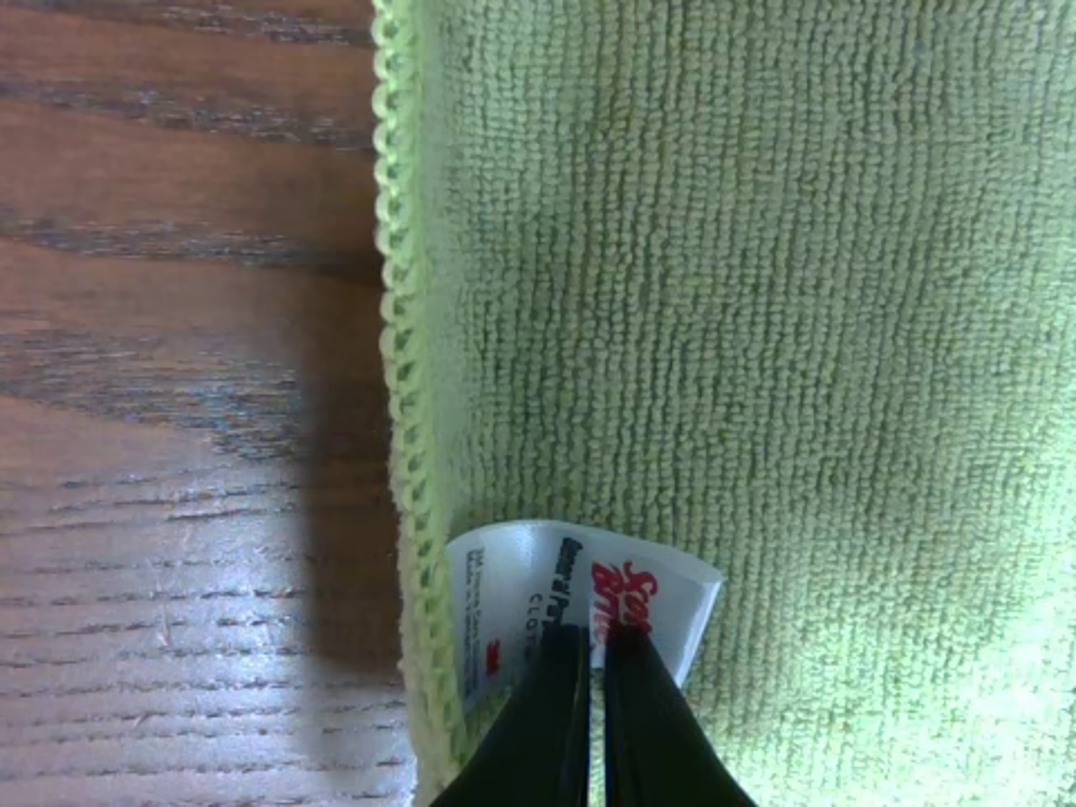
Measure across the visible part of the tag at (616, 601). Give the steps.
Physical size ≈ 3.2 cm
Edge pixels: (455, 619), (716, 590)
Size in pixels = √((716 - 455)² + (619 - 590)²) = 263 px
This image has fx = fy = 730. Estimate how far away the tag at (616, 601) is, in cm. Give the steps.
Depth = focal length × physical size / size in pixels = 730 × 3.2 / 263 = 8.9 cm
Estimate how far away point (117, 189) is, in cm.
7.8
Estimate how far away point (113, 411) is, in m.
0.082
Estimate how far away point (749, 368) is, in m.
0.088
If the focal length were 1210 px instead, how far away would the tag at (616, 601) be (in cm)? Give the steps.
Depth = focal length × physical size / size in pixels = 1210 × 3.2 / 263 = 14.7 cm
